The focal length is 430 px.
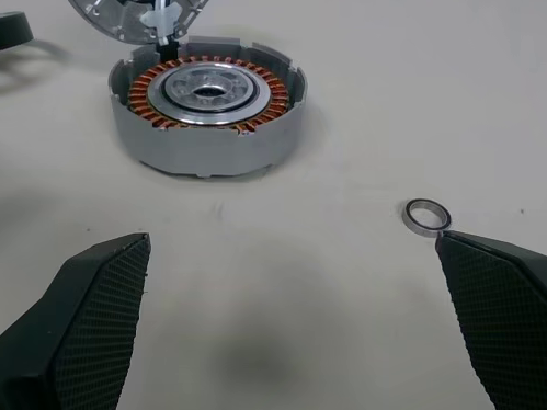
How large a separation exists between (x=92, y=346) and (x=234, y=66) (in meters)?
0.17

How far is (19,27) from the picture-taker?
22.5 cm

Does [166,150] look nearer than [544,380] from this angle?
No

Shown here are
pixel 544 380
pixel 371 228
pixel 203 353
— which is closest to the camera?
pixel 544 380

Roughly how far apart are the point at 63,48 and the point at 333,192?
0.20m

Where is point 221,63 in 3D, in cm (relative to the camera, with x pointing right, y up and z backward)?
(-2.6, 7.2, -21.8)

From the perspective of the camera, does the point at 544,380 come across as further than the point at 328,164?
No

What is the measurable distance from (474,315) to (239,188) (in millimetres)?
122

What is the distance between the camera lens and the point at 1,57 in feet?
0.84

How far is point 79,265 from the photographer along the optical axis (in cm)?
7.4

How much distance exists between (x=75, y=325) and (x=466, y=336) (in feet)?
0.25

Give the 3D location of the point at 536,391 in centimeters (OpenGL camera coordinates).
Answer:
(4.2, -3.0, -7.2)

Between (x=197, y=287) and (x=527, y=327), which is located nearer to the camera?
(x=527, y=327)

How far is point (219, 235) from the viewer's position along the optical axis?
172 mm

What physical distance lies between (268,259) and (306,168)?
0.198 ft

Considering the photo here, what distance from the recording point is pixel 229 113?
0.19 m

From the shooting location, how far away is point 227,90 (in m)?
0.20

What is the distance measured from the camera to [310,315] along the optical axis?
147 millimetres

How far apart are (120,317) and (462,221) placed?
0.15 meters

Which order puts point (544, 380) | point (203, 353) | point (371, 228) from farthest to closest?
1. point (371, 228)
2. point (203, 353)
3. point (544, 380)

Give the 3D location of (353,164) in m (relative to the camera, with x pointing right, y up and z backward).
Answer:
(0.038, 0.019, -0.212)

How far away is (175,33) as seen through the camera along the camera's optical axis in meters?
0.22

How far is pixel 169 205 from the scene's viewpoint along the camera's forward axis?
0.18 meters
